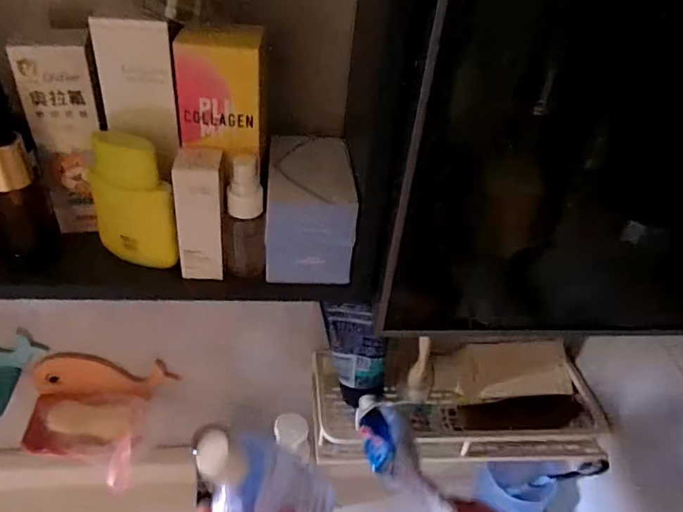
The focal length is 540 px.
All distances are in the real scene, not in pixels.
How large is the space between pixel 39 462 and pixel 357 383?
456mm

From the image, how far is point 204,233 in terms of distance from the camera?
36.0cm

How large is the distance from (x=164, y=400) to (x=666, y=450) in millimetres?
497

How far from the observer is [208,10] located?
1.081ft

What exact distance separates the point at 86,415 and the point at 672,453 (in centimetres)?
58.4

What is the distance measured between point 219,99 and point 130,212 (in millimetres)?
100

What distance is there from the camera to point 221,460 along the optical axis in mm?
354

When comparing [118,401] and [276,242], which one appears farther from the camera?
[118,401]

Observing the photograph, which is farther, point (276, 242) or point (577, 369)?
point (577, 369)

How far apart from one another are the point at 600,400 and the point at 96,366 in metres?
0.545

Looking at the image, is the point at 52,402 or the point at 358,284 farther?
the point at 52,402

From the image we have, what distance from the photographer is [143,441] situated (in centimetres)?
56.1

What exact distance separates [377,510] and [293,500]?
33.5cm

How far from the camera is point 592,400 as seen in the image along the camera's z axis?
588 millimetres

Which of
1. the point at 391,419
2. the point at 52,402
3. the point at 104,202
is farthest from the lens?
the point at 52,402

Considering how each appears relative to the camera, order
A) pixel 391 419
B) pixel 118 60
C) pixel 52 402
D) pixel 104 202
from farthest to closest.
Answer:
1. pixel 52 402
2. pixel 391 419
3. pixel 104 202
4. pixel 118 60

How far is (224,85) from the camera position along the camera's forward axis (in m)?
0.335

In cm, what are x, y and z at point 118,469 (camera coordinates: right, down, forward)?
(-22.8, 21.7, 53.6)

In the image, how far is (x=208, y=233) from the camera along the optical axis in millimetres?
362

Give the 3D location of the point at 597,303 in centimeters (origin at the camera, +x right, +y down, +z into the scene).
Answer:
(21.7, 4.0, 47.3)

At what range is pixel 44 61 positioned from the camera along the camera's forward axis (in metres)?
0.329

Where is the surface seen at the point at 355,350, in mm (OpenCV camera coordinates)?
(14, 97, 555)

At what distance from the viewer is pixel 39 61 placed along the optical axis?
32.8 centimetres
